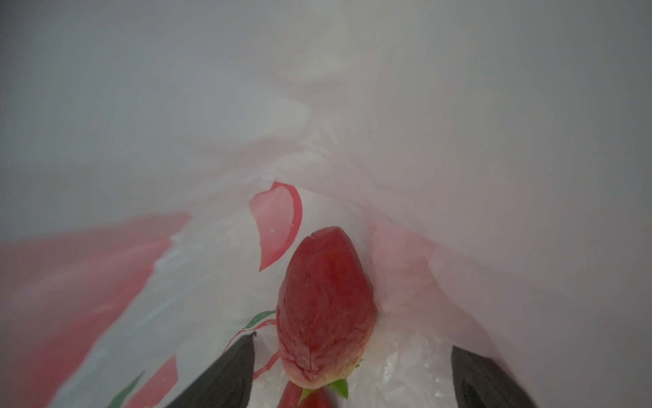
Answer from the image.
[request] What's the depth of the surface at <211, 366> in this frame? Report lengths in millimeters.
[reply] Close to 71 millimeters.
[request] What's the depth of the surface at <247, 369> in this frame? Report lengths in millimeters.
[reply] Close to 84 millimeters.
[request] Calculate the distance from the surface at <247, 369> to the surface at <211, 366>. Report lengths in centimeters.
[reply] Around 1.7 centimeters, point to point.
